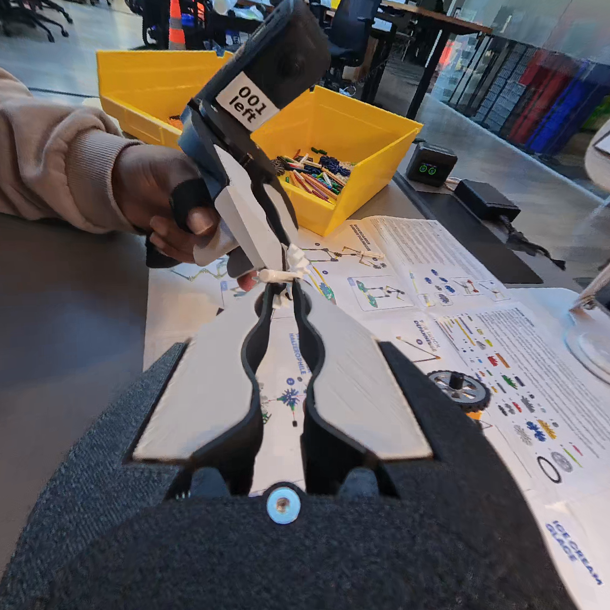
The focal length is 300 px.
The wheel at pixel <460, 390> appears at a camera distance of 22.8 cm.
Looking at the black adapter at pixel <485, 199> and the connector at pixel <297, 260>, the camera sits closer to the connector.
Point <47, 299> has a depth from the camera of 24.6 cm.
Of the short white rod at pixel <276, 275> and point <74, 112>, the more remote from the camera is point <74, 112>.
